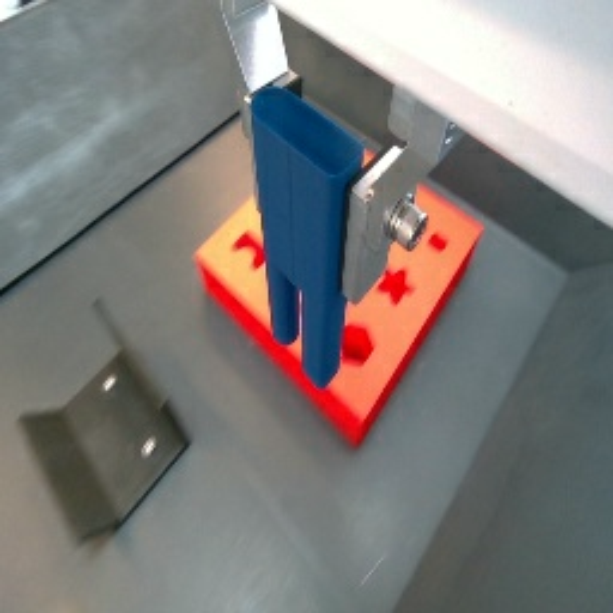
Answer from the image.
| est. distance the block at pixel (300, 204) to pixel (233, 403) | 297 mm |
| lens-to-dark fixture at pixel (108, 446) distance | 364 mm |
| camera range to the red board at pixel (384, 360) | 349 mm |
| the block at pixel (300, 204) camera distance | 118 mm |
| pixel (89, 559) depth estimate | 326 mm |
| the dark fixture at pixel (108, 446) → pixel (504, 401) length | 398 mm |
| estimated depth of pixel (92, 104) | 507 mm |
